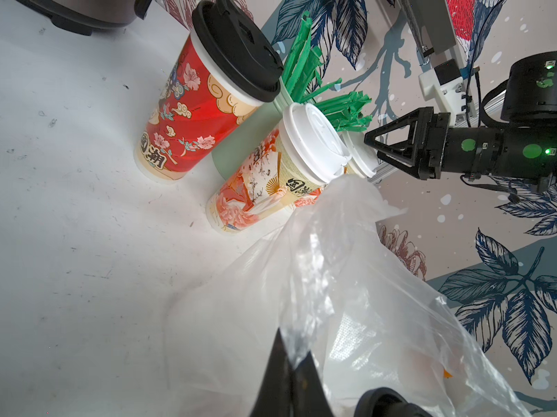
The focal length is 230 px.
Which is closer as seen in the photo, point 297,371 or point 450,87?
point 297,371

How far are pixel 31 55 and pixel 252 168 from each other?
24.7 centimetres

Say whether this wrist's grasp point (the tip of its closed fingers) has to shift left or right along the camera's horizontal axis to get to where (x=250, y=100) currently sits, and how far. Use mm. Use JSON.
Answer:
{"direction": "left", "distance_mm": 28}

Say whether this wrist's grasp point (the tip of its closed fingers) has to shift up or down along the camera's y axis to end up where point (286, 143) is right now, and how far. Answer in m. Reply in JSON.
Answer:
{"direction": "up", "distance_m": 0.106}

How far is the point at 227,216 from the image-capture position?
295mm

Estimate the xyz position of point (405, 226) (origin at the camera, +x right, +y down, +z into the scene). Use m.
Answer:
(0.448, 0.059, 0.811)

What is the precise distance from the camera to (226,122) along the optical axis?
0.22 m

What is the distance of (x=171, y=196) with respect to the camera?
29.1cm

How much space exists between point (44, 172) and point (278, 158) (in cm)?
20.5

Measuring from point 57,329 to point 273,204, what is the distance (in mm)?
197

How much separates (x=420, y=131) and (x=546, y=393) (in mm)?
628

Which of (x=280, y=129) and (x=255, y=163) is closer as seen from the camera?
(x=280, y=129)

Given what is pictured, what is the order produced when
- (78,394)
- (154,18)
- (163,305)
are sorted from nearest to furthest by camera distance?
(78,394)
(163,305)
(154,18)

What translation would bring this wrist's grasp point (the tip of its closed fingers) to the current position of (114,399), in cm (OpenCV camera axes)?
(-12.6, 8.5, 8.6)

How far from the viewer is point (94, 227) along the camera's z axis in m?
0.22

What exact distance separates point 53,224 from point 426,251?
2.815 feet

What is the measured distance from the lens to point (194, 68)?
189 mm

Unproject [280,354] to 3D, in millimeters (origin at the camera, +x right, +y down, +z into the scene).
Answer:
(1, 45, 78)

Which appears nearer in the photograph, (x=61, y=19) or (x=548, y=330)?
(x=61, y=19)

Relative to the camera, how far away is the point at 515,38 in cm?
59.8

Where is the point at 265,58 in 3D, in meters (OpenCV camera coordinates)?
(-0.011, -0.122, 0.201)

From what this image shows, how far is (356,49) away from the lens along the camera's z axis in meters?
0.60

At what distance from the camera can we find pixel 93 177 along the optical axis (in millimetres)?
237

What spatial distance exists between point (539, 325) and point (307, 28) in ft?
2.47

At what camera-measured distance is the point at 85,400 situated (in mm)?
172

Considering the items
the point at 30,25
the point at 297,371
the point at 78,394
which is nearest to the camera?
the point at 297,371

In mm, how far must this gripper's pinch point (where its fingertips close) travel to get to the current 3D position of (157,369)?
175
